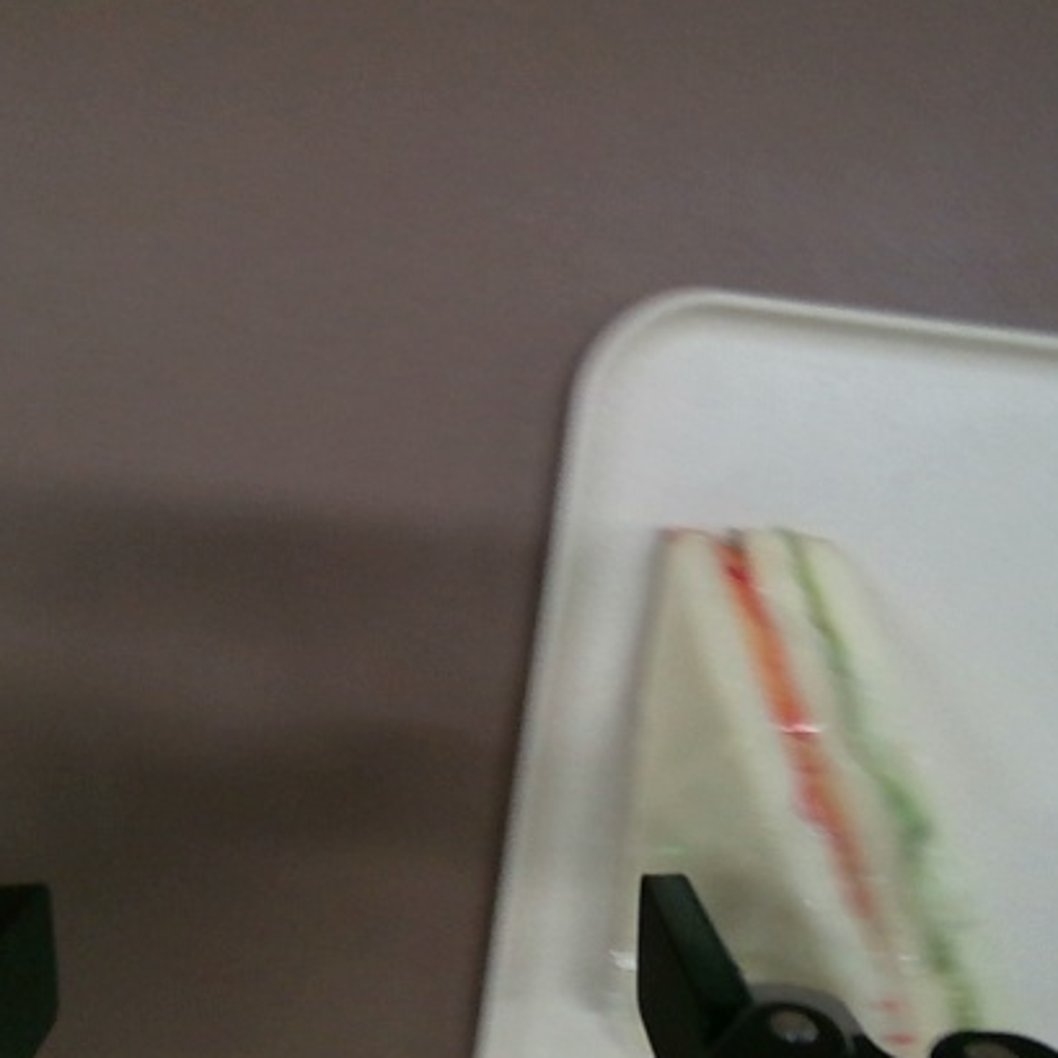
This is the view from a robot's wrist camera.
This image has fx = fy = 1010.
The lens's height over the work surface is 290 mm.
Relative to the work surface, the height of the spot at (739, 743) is 21 mm.
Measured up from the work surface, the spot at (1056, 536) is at 0 mm.
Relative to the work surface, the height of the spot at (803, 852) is 34 mm.
